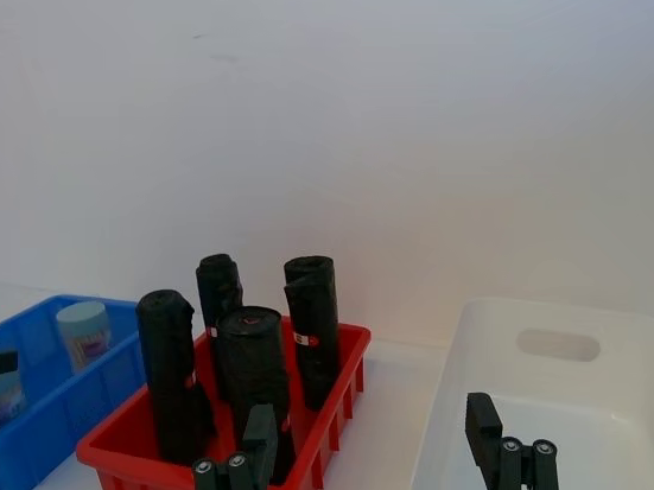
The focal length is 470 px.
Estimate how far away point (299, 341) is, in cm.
45.7
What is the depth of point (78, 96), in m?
0.618
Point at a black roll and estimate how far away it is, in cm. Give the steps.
Pixel: (184, 421)
Endpoints: (147, 383), (193, 374)
Size in the image = √((193 − 147)² + (383 − 374)²) = 47 px
Actual size ≈ 3.7 cm
Distance = focal length × actual size ÷ size in the image = 470 × 3.7 ÷ 47 = 37.0 cm
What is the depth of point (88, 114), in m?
0.625
